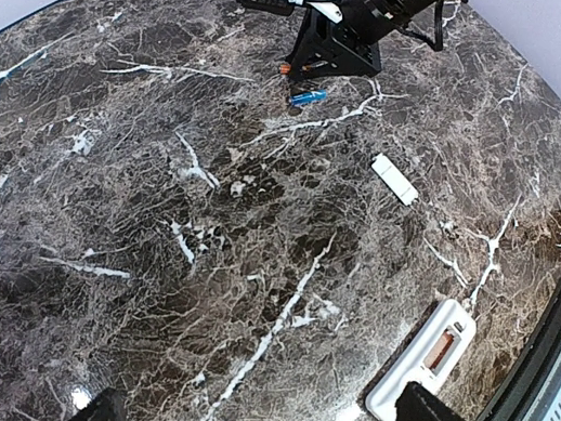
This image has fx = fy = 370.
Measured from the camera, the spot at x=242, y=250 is 316 mm away.
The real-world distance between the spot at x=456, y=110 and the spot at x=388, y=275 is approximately 257 mm.
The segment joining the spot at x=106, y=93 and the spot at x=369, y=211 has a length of 295 mm.
